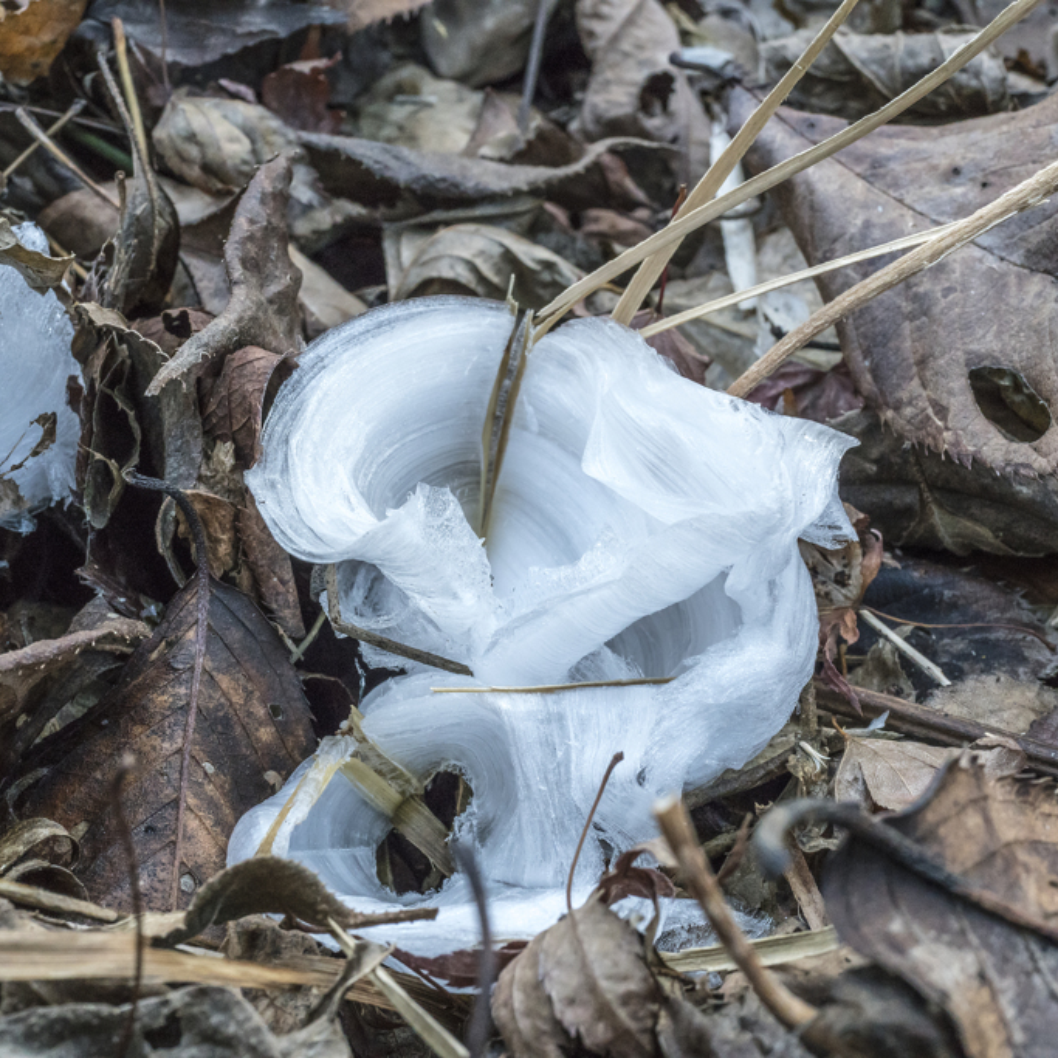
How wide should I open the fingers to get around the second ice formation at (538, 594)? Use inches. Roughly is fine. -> approx. 3 inches
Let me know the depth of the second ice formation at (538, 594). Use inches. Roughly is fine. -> approx. 8 inches
